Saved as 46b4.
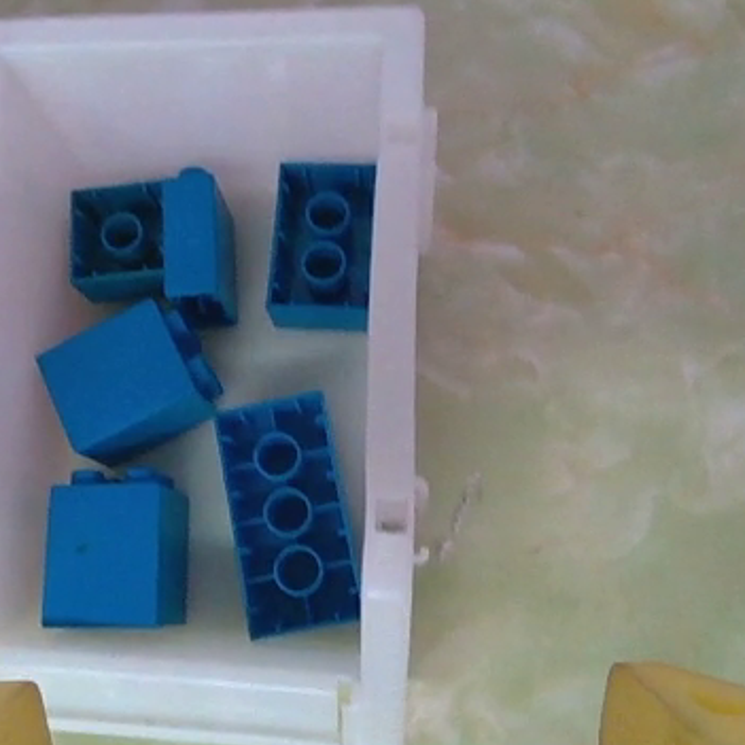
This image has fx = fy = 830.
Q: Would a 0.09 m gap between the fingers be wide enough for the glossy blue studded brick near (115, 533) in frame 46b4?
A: yes
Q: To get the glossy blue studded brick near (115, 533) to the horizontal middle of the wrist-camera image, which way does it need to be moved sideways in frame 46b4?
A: right
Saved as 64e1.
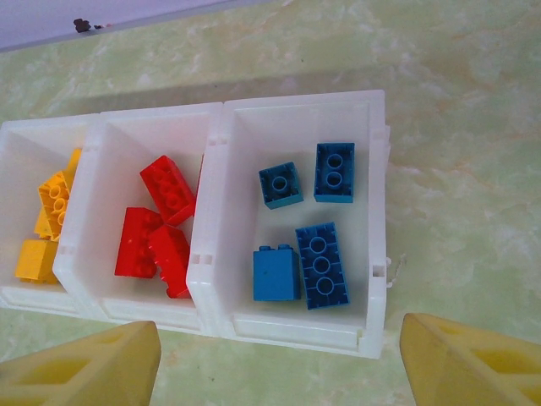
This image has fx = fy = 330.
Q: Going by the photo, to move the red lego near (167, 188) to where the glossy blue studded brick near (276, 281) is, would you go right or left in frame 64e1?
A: right
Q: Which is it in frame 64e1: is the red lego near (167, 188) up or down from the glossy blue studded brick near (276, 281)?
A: up
